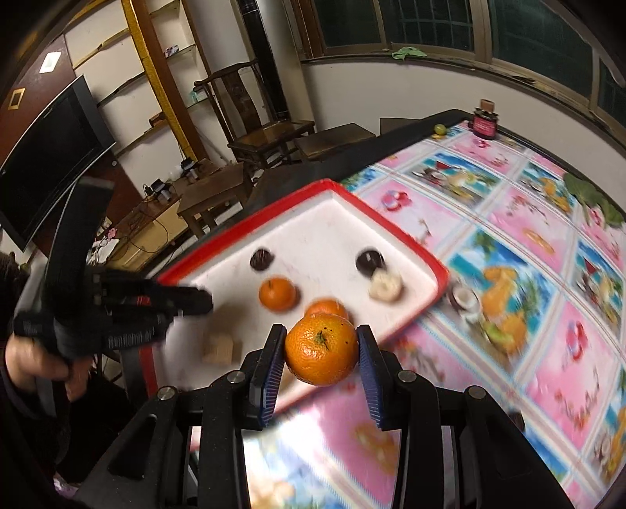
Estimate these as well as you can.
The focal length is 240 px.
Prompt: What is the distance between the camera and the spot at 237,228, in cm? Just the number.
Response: 28.1

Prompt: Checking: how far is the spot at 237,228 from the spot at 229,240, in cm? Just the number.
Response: 1.8

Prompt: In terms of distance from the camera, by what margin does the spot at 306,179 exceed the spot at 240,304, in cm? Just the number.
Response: 12.0

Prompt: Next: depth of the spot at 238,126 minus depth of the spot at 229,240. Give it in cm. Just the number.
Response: 108.5

